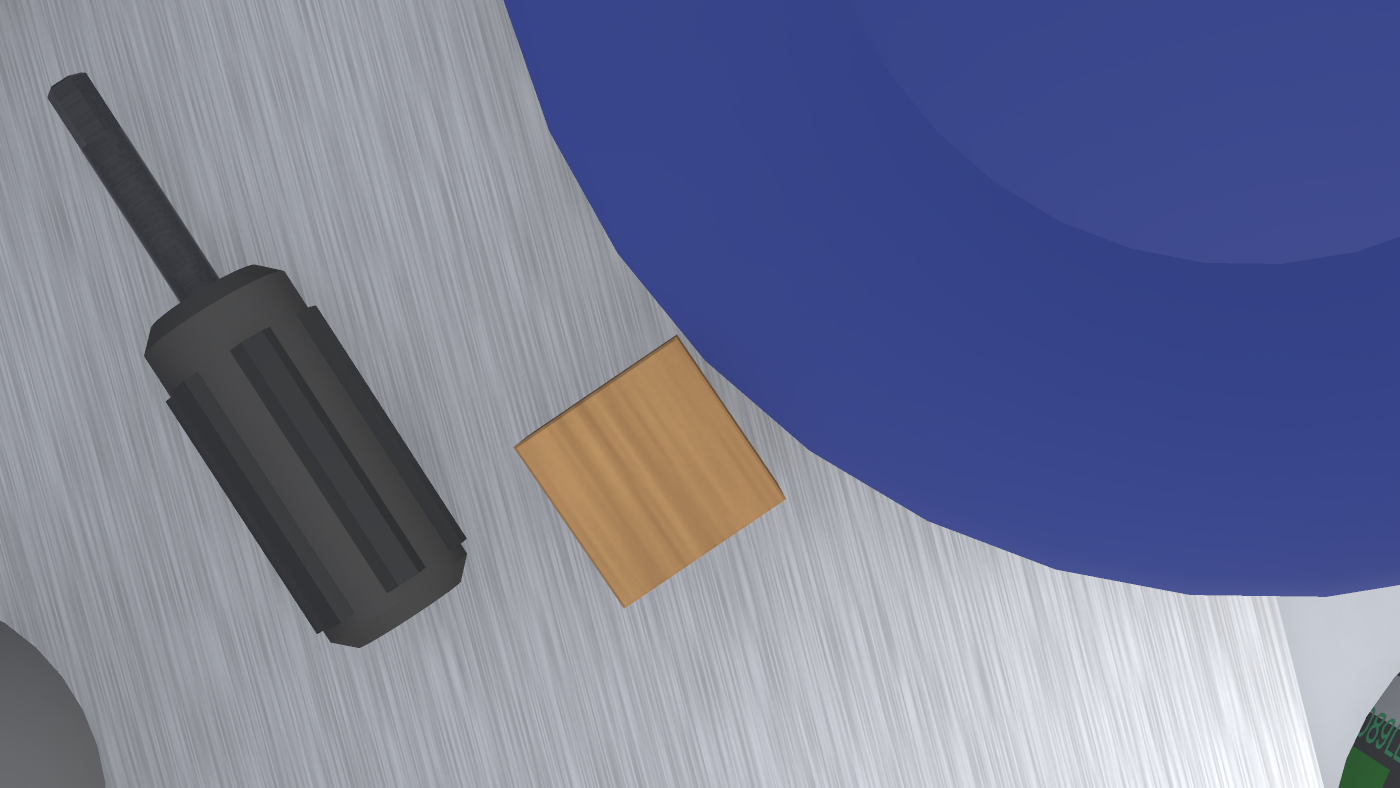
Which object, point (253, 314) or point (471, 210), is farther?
point (471, 210)

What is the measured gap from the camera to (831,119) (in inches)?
11.91

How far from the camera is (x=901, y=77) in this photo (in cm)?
30.6

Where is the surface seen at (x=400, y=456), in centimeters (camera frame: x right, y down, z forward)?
(-4.4, 0.9, 29.6)

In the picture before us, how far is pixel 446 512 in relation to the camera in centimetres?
29.8

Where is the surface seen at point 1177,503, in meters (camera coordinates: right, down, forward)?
(0.072, 0.016, 0.299)

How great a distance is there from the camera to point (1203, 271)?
1.009 feet

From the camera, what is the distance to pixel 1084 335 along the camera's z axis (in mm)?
303

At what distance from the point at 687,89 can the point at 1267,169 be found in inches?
3.56

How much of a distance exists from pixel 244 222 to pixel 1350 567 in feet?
0.579

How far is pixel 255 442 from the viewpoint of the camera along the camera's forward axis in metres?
0.287

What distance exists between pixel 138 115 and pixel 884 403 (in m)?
0.124

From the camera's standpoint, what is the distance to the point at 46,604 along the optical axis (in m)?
0.313

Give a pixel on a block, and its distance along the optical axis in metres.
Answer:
(650, 471), 0.285 metres

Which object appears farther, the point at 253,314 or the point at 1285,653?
the point at 1285,653

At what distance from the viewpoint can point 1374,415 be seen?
302 mm

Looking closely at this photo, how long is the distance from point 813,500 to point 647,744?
4.7 centimetres
